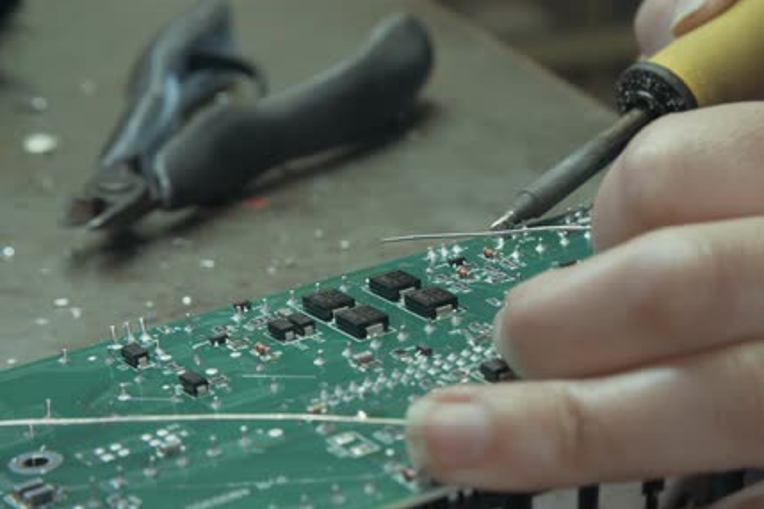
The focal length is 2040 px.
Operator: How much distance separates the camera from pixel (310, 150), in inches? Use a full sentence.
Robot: Relative to the camera, pixel (310, 150) sits at a depth of 19.3 inches.
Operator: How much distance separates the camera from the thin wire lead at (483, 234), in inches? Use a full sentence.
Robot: Relative to the camera, the thin wire lead at (483, 234) sits at a depth of 15.3 inches.
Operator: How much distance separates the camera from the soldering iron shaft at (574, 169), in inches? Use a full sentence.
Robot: Relative to the camera, the soldering iron shaft at (574, 169) sits at a depth of 15.4 inches.
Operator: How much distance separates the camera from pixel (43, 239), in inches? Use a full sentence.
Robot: Relative to the camera, pixel (43, 239) sits at a depth of 18.1 inches.
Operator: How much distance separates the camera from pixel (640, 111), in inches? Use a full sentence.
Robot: Relative to the camera, pixel (640, 111) sits at a depth of 15.4 inches.
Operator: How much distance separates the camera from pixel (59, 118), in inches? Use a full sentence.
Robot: Relative to the camera, pixel (59, 118) sits at a depth of 20.9 inches.
